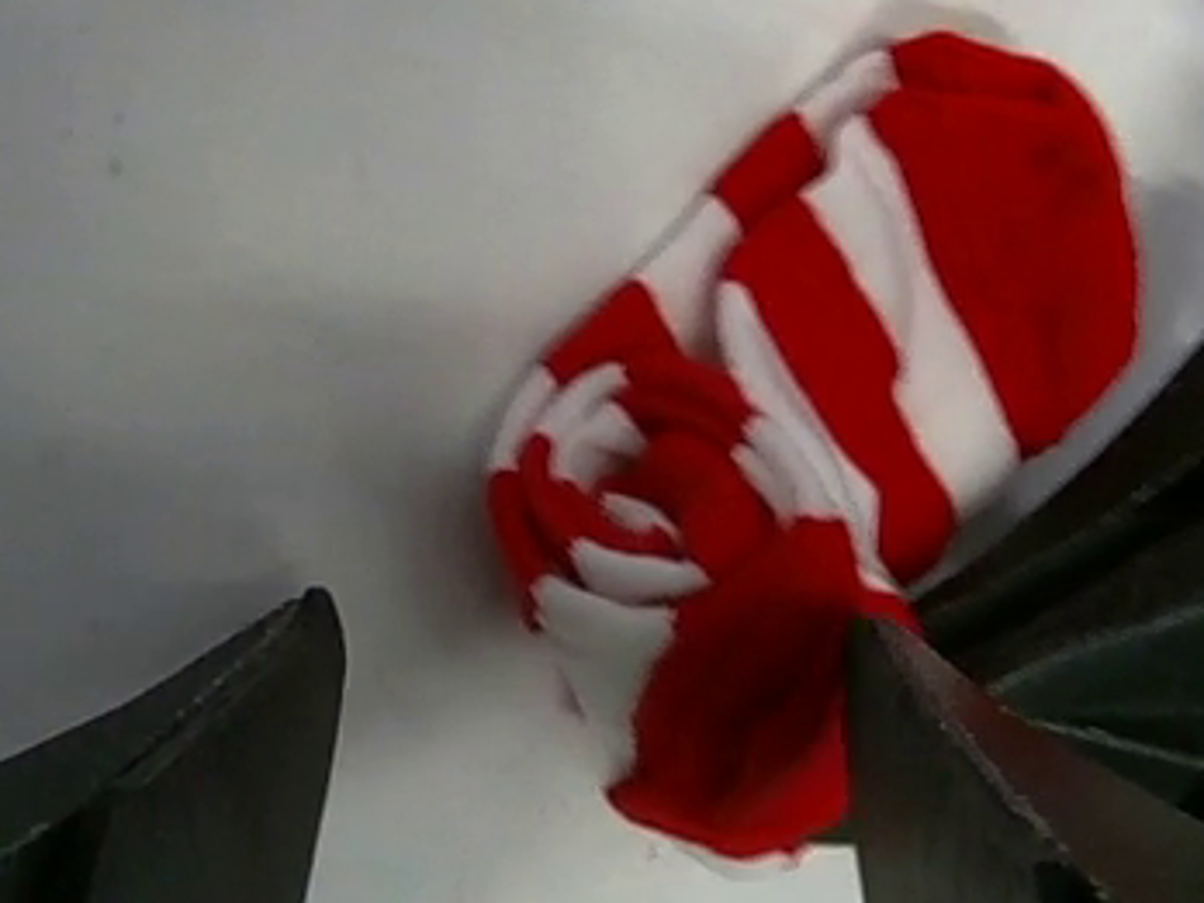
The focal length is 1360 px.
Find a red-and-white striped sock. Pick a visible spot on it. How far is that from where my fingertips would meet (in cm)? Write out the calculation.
Where the fingertips would meet: pixel (588, 637), depth ≈ 14.9 cm
Red-and-white striped sock: pixel (890, 309), depth ≈ 17.8 cm
Forward = object depth - fingertip depth = 17.8 - 14.9 = 2.9 cm
Right of the fingertips ≈ 3.9 cm
Down from the fingertips ≈ -3.9 cm
Distance = √(forward² + right² + down²) = √(2.9² + 3.9² + (-3.9)²) = 6.2 cm
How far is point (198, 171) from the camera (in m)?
0.13
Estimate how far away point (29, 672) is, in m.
0.14
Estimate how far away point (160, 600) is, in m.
0.14
